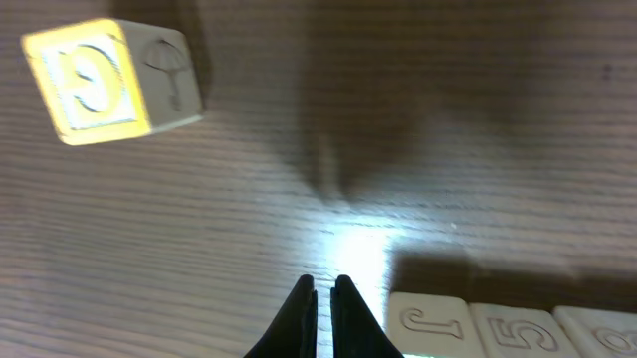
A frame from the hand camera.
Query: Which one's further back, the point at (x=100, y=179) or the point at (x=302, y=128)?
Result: point at (x=100, y=179)
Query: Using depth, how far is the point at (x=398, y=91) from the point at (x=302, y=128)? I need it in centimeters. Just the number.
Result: 3.4
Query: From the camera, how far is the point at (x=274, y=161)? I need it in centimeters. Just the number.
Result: 11.8
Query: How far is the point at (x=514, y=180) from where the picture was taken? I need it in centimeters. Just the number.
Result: 10.7
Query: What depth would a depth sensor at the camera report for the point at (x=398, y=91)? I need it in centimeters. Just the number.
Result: 10.4
